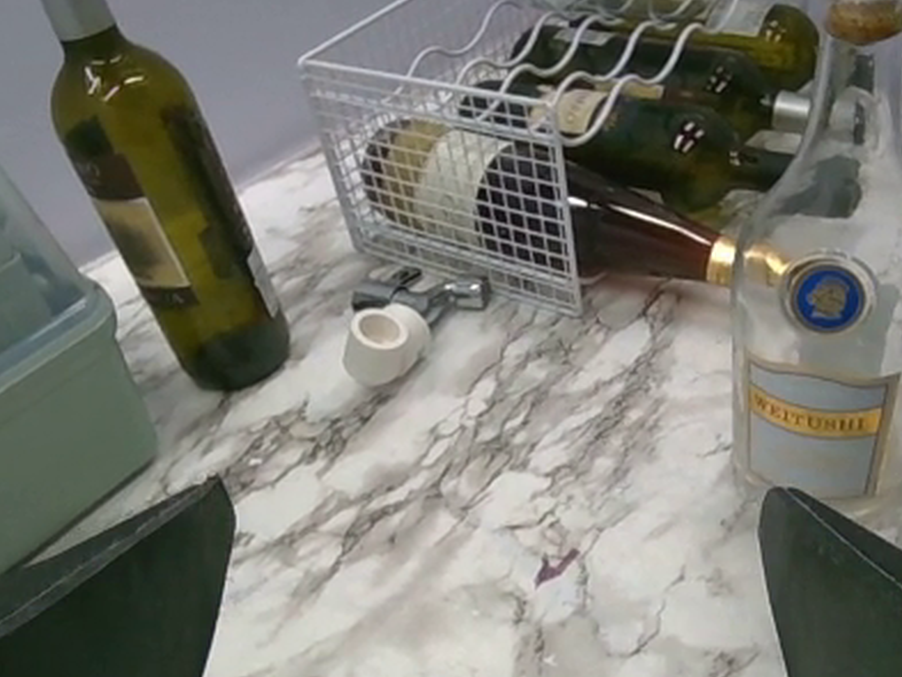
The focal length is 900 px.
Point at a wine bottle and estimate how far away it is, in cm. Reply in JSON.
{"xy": [127, 118], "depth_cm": 46.2}
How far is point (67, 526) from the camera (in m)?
0.507
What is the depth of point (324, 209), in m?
0.740
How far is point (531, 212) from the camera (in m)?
0.553
